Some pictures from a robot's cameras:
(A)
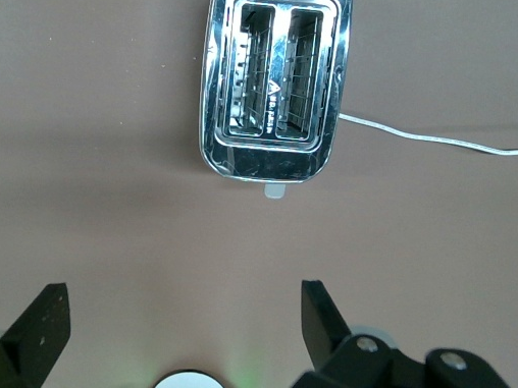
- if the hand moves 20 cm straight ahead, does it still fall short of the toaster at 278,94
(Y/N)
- Y
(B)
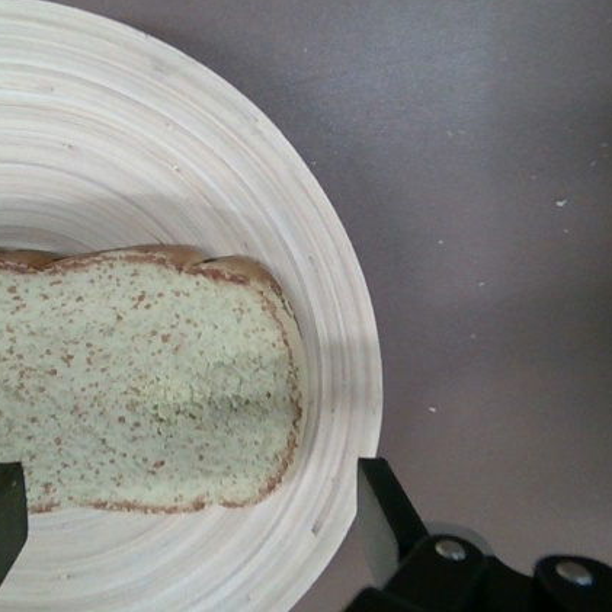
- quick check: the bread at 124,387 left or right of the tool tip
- In the photo, the bread at 124,387 is found to the left of the gripper.
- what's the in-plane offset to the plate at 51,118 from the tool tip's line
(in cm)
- Along its own axes, the gripper should go toward the plate at 51,118 by 5.6 cm to the left and 10.9 cm up.
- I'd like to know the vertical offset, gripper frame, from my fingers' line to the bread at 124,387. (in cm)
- The tool-frame vertical offset from the gripper line to the bread at 124,387 comes out to 0.2 cm up.
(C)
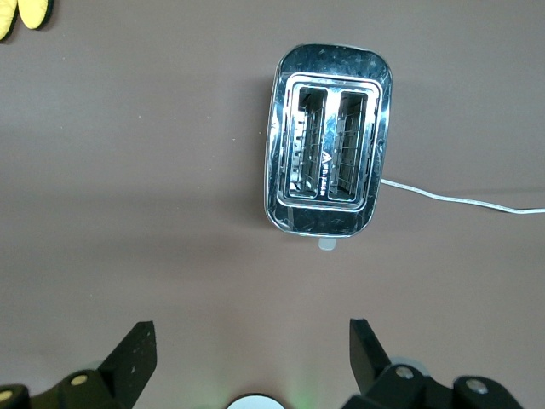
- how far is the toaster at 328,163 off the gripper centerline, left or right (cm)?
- To line the gripper up with the toaster at 328,163, it needs to move 8.3 cm to the right.
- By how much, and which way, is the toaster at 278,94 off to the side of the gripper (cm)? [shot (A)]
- The left-right offset of the toaster at 278,94 with respect to the end effector is 8.7 cm to the right.
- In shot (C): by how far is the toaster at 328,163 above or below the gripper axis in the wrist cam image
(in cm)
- In the wrist camera image, the vertical offset of the toaster at 328,163 from the gripper's pointing line is 8.4 cm up.
